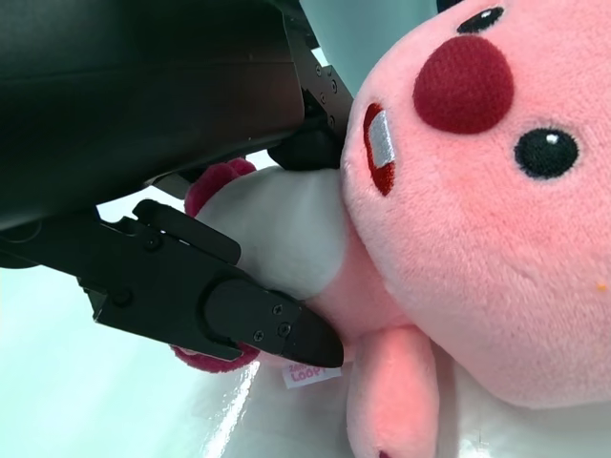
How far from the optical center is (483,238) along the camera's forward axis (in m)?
0.074

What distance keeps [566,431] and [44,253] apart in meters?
0.139

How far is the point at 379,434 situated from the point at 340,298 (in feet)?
0.119

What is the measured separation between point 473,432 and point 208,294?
0.092m

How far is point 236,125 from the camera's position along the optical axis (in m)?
0.077

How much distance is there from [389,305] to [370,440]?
0.035m

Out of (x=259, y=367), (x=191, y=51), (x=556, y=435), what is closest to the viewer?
(x=191, y=51)

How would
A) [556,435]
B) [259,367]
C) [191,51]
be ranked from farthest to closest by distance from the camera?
[259,367] > [556,435] > [191,51]

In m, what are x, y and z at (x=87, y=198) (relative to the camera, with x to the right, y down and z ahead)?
(-0.038, -0.005, 0.065)

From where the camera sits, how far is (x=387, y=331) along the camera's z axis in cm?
11.2

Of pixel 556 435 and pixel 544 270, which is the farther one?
pixel 556 435

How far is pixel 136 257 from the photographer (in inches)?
3.05

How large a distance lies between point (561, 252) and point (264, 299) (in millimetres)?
65

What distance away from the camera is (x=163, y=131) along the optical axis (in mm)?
66

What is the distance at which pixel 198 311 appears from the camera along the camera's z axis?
8.7 cm

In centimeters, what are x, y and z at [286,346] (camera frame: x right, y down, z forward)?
(-0.6, 3.2, 10.2)

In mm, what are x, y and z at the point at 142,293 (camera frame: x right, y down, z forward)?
(-35, 14, 79)

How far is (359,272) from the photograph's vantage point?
0.353 feet

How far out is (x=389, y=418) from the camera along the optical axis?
0.097m

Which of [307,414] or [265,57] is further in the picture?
[307,414]

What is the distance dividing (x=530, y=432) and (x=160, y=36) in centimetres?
13.8

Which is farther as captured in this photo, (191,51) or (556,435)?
(556,435)

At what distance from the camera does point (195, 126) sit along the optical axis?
2.77 inches
